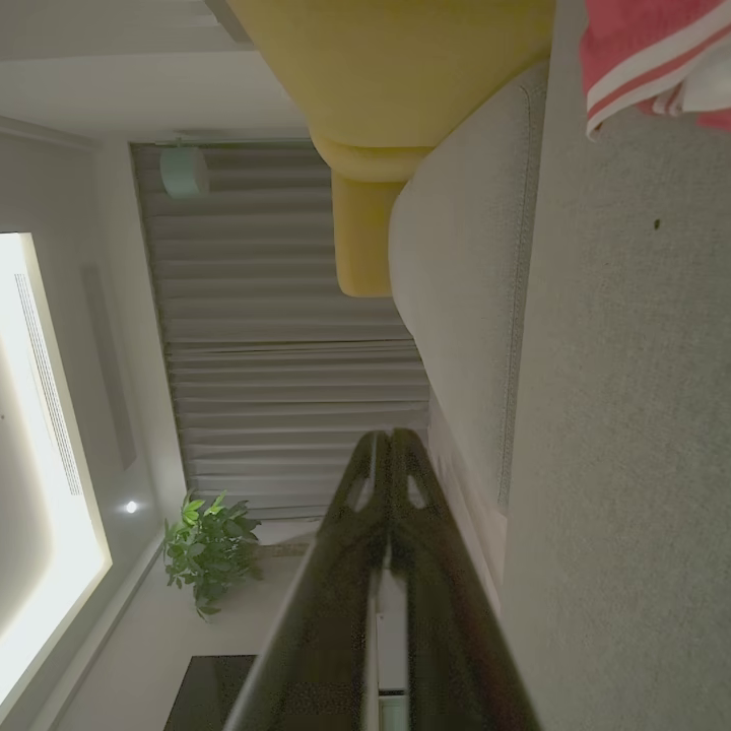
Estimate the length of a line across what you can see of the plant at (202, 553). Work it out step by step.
True size: about 72.9 cm
Endpoints: (168, 580), (248, 518)
Apparent size = sqrt((248 - 168)^2 + (580 - 518)^2) = 101 px
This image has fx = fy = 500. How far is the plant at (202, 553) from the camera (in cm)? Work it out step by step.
Distance = focal length * true size / apparent size = 500 * 72.9 / 101 = 360.9 cm
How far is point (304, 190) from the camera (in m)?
3.428
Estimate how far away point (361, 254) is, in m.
2.758
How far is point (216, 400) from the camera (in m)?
3.952
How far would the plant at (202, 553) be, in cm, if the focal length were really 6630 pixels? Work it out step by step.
Distance = focal length * true size / apparent size = 6630 * 72.9 / 101 = 4785.4 cm
